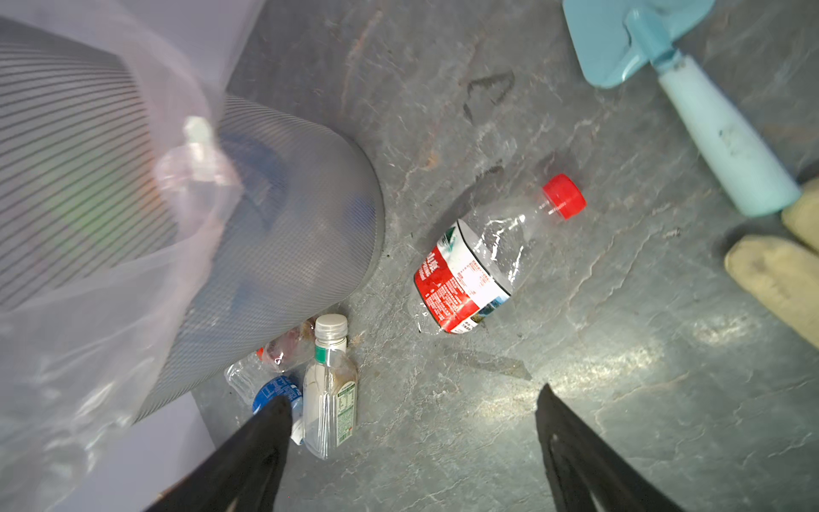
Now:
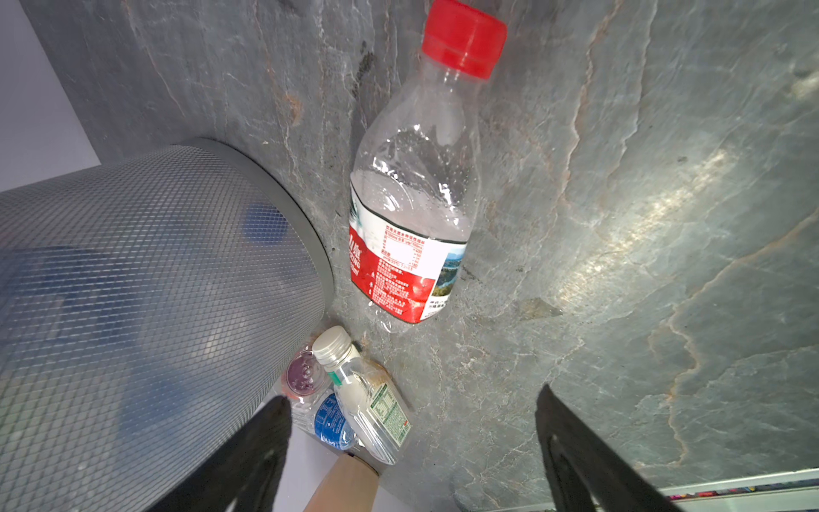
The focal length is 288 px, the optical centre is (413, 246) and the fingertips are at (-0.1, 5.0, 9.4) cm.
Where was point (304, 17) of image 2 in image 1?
[474, 127]
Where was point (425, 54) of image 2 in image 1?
[544, 191]
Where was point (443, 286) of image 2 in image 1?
[480, 315]
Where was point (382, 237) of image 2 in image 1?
[465, 265]
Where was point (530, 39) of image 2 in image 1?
[589, 214]
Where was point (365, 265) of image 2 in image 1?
[436, 276]
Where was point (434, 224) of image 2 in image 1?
[499, 275]
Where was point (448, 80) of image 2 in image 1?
[548, 209]
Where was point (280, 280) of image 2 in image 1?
[349, 255]
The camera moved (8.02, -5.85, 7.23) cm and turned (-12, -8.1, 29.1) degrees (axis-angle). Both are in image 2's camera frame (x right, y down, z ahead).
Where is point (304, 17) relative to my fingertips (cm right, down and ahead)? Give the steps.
Same point in image 1: (474, 127)
Lens distortion: small
Corrected for the turn = (474, 127) rotated by (12, 8.1, -29.1) degrees = (433, 17)
Shift in x = 433 - 304 = 129 px
Pixels from centre = 433 - 413 = 20 px
Depth = (focal length * move right - pixels from centre * move ahead) / shift = (288 * 8.02 - 20 * 7.23) / 129 = (2309.76 - 144.6) / 129 = 2165.16 / 129 = 16.8 cm
Right of the camera ≈ -6.4 cm
Down from the camera ≈ -12.6 cm
From the fingertips = (right, down, depth) - fingertips = (-6.4, -12.6, 16.8) - (-0.1, 5.0, 9.4) = (-6.3, -17.6, 7.4) cm
Between the fingers? no
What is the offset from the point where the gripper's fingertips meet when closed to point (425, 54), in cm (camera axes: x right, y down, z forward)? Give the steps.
Same point in image 1: (544, 191)
Lens distortion: small
Corrected for the turn = (544, 191) rotated by (12, 8.1, -29.1) degrees = (542, 41)
Shift in x = 542 - 425 = 117 px
Pixels from centre = 542 - 413 = 129 px
Depth = (focal length * move right - pixels from centre * move ahead) / shift = (288 * 8.02 - 129 * 7.23) / 117 = (2309.76 - 932.67) / 117 = 1377.09 / 117 = 11.8 cm
Right of the camera ≈ 0.5 cm
Down from the camera ≈ -7.4 cm
From the fingertips = (right, down, depth) - fingertips = (0.5, -7.4, 11.8) - (-0.1, 5.0, 9.4) = (0.6, -12.4, 2.4) cm
Between the fingers? no
